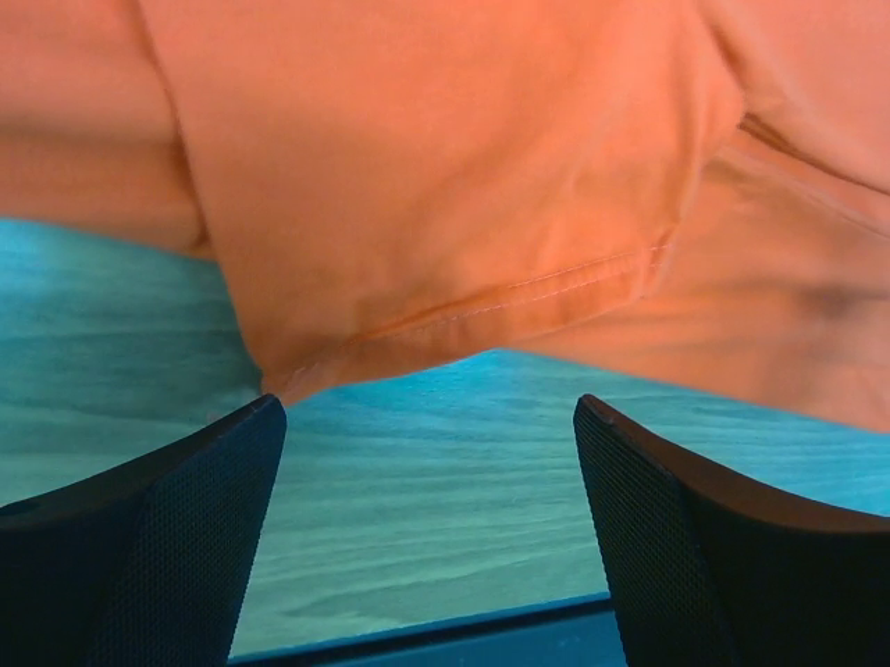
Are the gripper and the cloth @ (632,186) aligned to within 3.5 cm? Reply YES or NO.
NO.
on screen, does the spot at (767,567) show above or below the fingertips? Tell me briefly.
The spot at (767,567) appears below the fingertips in the photo.
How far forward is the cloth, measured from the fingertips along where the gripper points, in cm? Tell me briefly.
7.9 cm forward.
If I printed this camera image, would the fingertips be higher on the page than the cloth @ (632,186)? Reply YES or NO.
NO.
